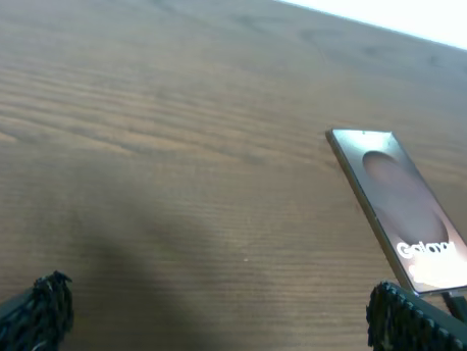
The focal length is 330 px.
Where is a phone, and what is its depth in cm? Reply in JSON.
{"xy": [435, 265], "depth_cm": 24.6}
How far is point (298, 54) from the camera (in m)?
0.404
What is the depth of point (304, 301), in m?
0.207
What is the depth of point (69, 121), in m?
0.237
